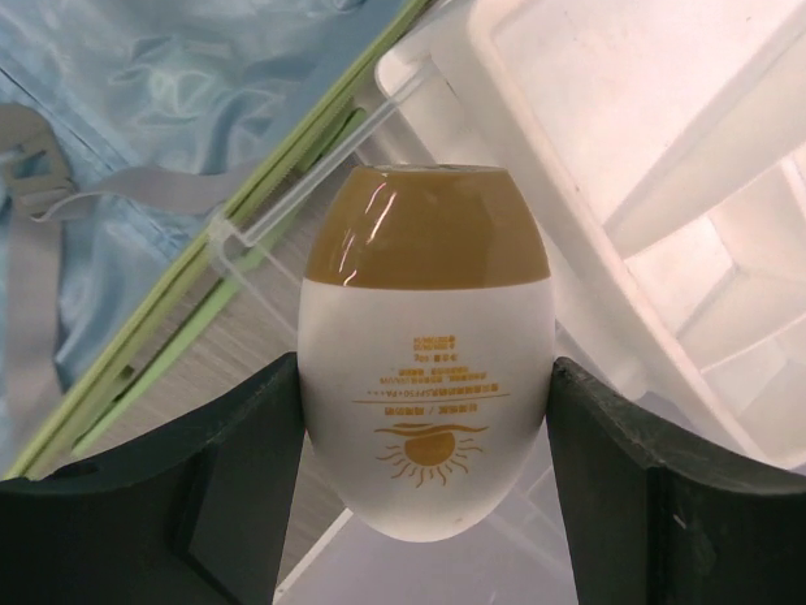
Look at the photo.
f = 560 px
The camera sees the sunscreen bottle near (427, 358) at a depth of 11.8 cm.
